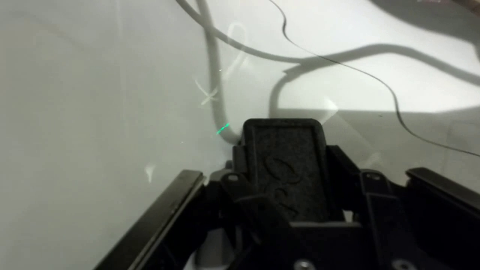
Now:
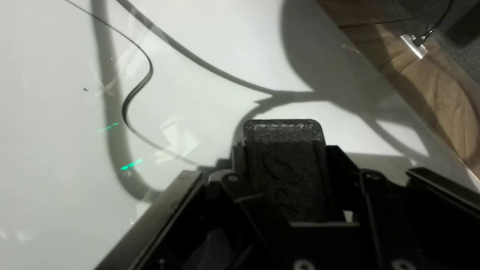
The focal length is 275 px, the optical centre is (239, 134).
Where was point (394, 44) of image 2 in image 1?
out of view
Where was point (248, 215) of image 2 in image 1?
on the gripper
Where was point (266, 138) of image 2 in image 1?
moved
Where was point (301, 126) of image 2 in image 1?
moved
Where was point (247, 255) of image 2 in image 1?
on the gripper
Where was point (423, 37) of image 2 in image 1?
out of view
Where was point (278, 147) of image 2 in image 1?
moved
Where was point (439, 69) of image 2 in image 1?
out of view
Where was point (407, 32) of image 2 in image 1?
out of view
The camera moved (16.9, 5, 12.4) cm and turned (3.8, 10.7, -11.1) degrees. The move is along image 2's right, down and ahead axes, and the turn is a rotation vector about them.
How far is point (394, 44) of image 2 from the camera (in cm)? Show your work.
In image 1: out of view, so can't triangulate
Estimated depth ~ 63.8 cm
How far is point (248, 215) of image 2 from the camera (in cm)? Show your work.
In image 1: it moves with the camera, so can't triangulate
Estimated depth ~ 9.2 cm
